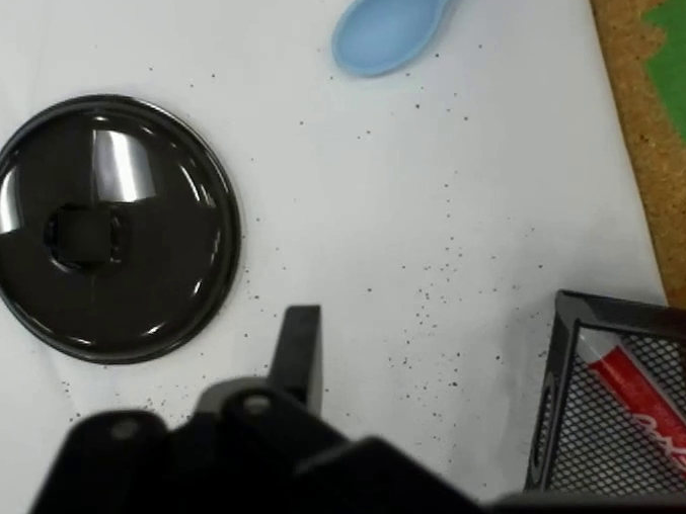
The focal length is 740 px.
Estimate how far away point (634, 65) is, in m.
0.312
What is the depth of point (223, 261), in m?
0.331
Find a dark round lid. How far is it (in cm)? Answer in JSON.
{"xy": [165, 279], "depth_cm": 33.2}
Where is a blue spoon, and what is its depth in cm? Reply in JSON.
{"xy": [389, 27], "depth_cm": 31.3}
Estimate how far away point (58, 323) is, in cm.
34.0
